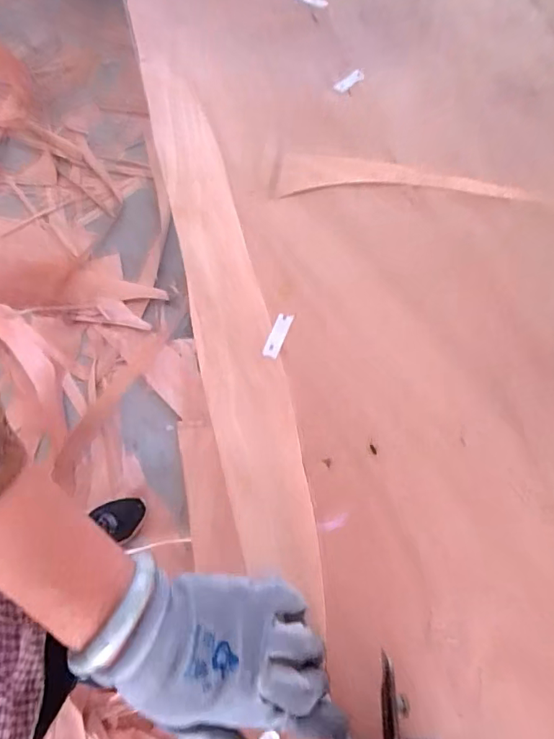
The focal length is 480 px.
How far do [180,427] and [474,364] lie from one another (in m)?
0.899

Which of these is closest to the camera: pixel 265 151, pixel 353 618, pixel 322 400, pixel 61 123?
pixel 353 618

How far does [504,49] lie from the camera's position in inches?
23.66

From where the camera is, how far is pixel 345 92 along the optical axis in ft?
1.918

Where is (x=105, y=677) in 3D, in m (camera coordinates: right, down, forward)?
(-0.099, 0.178, 0.276)

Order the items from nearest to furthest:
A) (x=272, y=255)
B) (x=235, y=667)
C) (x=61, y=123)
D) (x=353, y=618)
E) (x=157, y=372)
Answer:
(x=235, y=667)
(x=353, y=618)
(x=272, y=255)
(x=157, y=372)
(x=61, y=123)

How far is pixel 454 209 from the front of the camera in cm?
50.1

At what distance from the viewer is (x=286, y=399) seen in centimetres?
40.8

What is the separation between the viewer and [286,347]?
1.406ft

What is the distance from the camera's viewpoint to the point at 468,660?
335mm

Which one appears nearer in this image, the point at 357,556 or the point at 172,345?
the point at 357,556

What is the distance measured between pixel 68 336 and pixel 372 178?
1037 millimetres

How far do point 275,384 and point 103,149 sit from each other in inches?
58.16

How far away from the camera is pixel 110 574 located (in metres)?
0.273

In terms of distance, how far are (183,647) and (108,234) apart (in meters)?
1.407

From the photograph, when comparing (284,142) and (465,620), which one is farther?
(284,142)

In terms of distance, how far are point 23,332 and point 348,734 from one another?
127.4cm

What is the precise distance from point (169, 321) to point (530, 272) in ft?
3.377

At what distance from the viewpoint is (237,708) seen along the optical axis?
0.952 ft

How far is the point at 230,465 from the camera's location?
394 mm

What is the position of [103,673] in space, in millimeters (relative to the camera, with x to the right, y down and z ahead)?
(-101, 176, 276)

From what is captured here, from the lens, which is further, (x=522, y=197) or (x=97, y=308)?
(x=97, y=308)

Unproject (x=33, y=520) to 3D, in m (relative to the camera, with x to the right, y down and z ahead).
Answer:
(-0.131, 0.081, 0.257)
